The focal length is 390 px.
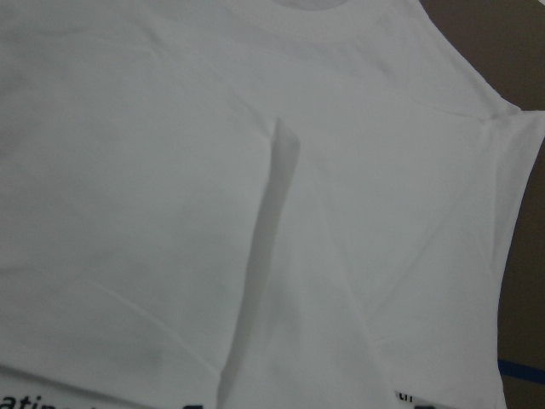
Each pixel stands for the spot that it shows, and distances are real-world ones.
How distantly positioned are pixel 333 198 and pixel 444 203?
9.7cm

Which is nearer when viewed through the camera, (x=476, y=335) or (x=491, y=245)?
(x=476, y=335)

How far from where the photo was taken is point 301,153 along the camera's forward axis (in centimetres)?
24.6

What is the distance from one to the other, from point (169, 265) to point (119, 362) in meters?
0.047

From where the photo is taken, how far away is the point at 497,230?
0.971ft

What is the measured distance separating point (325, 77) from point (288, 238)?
119 mm

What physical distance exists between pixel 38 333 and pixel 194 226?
0.081m

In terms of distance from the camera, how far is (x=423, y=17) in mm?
338

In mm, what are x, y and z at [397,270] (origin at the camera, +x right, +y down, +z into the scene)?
(80, 43, 254)

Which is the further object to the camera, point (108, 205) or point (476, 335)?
point (476, 335)

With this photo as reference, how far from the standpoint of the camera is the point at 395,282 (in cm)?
25.1

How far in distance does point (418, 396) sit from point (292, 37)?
0.242 m

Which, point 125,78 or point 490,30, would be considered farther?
point 490,30

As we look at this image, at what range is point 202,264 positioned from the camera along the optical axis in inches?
7.88

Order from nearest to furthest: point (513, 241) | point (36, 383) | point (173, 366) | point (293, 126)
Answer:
point (36, 383)
point (173, 366)
point (293, 126)
point (513, 241)

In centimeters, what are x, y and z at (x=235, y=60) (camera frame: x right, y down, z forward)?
(-2.4, -8.9, 24.4)

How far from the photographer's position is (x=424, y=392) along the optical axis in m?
0.237

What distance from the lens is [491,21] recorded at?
0.388m

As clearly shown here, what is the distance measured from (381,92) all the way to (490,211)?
0.125 m

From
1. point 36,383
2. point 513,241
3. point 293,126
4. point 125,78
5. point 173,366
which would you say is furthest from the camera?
point 513,241

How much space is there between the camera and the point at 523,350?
11.27 inches

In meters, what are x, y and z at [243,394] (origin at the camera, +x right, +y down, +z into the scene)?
(-0.015, 0.092, 0.188)

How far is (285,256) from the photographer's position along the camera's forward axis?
0.222 m
